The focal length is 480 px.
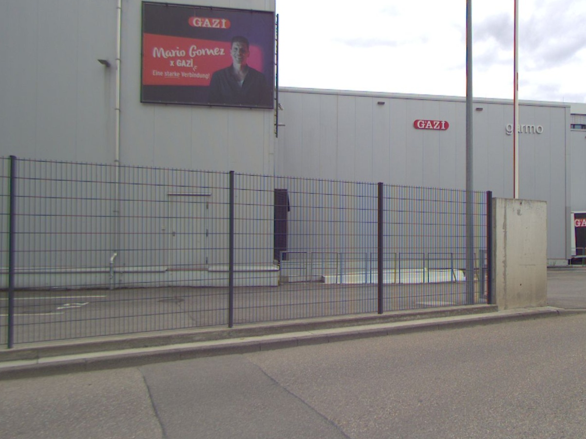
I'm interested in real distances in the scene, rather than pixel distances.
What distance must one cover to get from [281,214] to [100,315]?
14153 millimetres

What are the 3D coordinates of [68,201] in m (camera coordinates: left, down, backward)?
(6.56, -0.50, -15.11)

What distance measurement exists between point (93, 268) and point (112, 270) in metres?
0.54

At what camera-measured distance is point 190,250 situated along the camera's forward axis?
49.6 feet

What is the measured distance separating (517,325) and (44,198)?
1350cm

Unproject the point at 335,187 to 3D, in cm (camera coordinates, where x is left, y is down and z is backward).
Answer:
(-242, -175, -2698)

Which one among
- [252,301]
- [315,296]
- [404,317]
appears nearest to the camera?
[404,317]

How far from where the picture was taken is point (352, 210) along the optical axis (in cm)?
2698

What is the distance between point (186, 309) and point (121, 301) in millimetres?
3003

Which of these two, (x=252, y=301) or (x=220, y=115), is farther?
(x=220, y=115)

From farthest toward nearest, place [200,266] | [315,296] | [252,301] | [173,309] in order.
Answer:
[200,266], [315,296], [252,301], [173,309]

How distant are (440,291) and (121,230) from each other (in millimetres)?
9576

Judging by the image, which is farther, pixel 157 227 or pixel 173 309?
pixel 157 227

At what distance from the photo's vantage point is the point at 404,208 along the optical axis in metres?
27.1

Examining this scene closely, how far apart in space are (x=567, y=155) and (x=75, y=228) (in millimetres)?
32564

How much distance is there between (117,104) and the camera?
15.3 meters

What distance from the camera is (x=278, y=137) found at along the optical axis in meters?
27.0

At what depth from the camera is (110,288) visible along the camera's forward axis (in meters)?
14.1

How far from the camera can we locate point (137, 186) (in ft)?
49.9

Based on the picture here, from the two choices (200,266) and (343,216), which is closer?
(200,266)

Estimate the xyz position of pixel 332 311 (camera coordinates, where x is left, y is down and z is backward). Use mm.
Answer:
(-715, 1554, -8386)

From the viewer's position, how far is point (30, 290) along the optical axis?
1396 centimetres

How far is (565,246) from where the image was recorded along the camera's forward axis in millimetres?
27387
